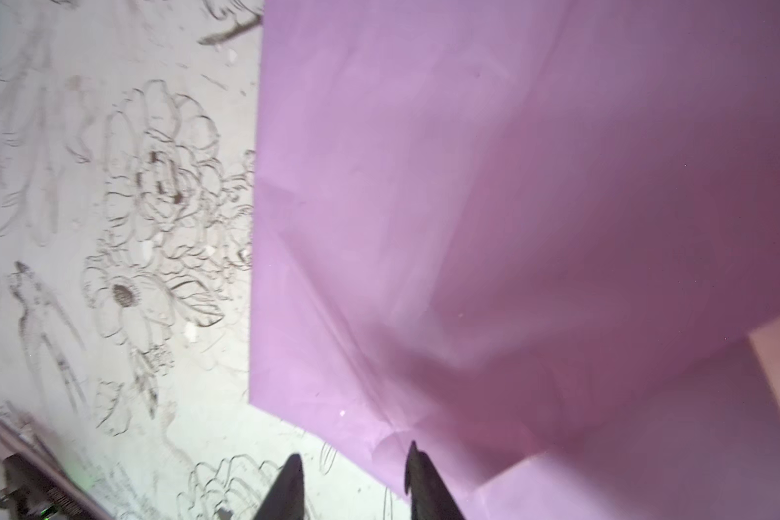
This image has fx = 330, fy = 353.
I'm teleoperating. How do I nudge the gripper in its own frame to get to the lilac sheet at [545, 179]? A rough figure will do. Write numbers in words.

Right: seven centimetres, then up: seven centimetres, then forward: five centimetres.

